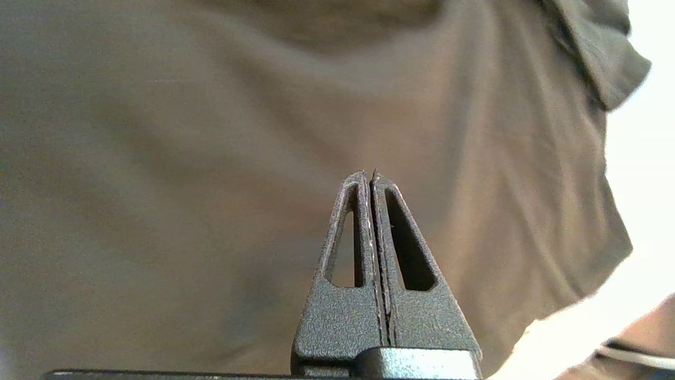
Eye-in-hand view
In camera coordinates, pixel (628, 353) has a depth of 1.040 meters.
